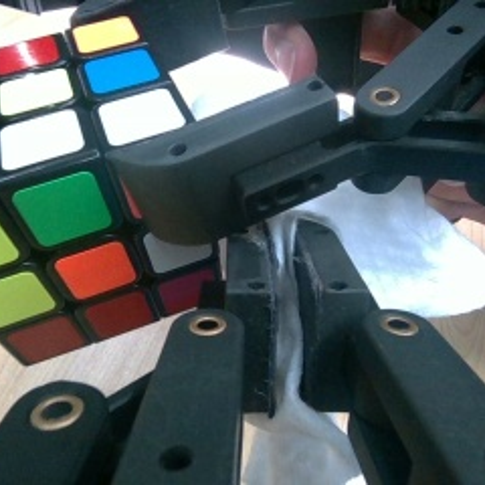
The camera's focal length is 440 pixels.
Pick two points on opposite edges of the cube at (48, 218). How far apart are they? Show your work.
True size ~ 6.4 cm
Edge pixels: (4, 47), (82, 346)
Size in pixels = sqrt((82 - 4)**2 + (346 - 47)**2) = 309 px
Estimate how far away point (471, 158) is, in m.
0.065
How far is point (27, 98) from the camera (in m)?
0.078
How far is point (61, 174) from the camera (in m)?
0.066
